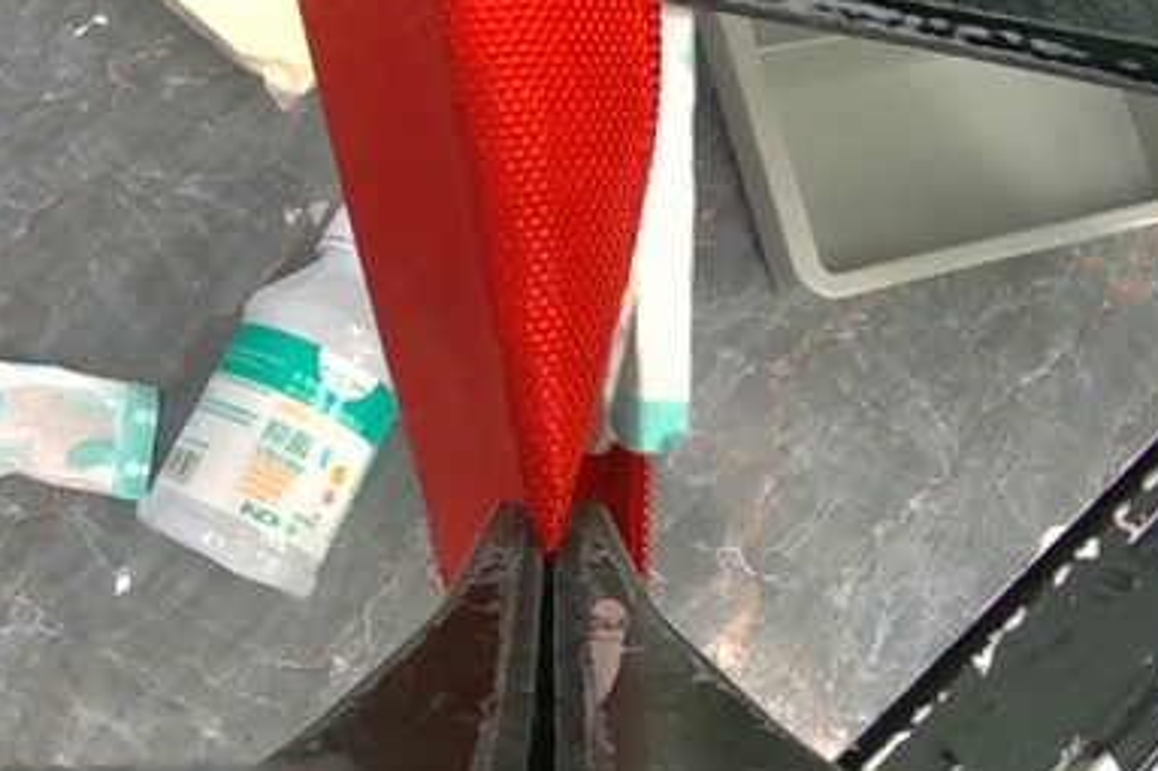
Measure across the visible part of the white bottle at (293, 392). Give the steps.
Actual size ≈ 4.3 cm
Edge pixels: (224, 355), (383, 442)
Size in pixels = sqrt((383 - 224)^2 + (442 - 355)^2) = 181 px
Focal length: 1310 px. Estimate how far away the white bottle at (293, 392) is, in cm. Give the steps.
Distance from the camera = focal length * actual size / size in pixels = 1310 * 4.3 / 181 = 31.1 cm
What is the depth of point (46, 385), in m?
0.33
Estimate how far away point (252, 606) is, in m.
0.34
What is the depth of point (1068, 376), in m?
0.40
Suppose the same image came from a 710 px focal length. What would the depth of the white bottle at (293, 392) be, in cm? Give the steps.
Distance from the camera = focal length * actual size / size in pixels = 710 * 4.3 / 181 = 16.9 cm
